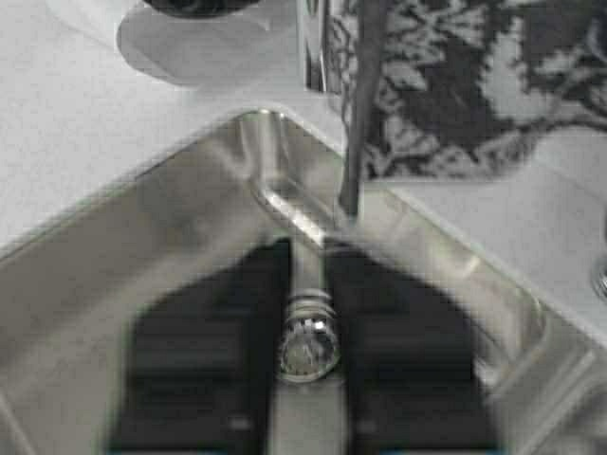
Query: dist the spot at pixel [381, 228] to the spot at pixel [462, 16] (centimeters)? Answer in a sentence.
Result: I get 22.2 cm.
Query: The spot at pixel [355, 26] vs the spot at pixel [501, 319], which is nearer the lens? Answer in a sentence.
Result: The spot at pixel [355, 26] is in front.
Query: Tell me how far into the scene the spot at pixel [444, 143] sits, measured from the camera. Answer in centimeters. Tell me briefly.
Result: Estimated at 33.2 cm.
Query: Identify whichever of the spot at pixel [527, 201] and the spot at pixel [462, 16] lies farther from the camera. Answer in a sentence.
Result: The spot at pixel [527, 201], it's more distant.
